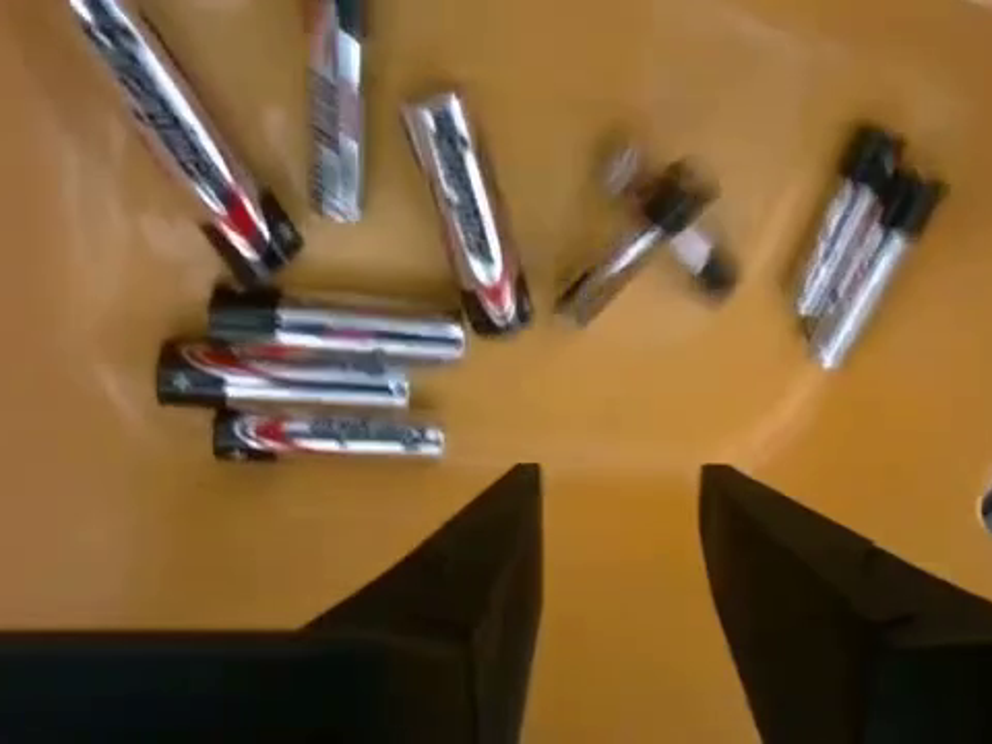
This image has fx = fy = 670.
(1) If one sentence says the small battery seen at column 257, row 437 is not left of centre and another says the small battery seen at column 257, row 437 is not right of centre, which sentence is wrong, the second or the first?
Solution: the first
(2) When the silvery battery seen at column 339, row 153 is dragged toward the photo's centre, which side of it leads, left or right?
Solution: right
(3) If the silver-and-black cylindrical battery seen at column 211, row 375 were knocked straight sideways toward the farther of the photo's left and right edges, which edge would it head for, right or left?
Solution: right
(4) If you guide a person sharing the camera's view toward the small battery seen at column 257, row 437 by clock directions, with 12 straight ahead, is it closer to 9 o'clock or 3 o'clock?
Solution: 9 o'clock
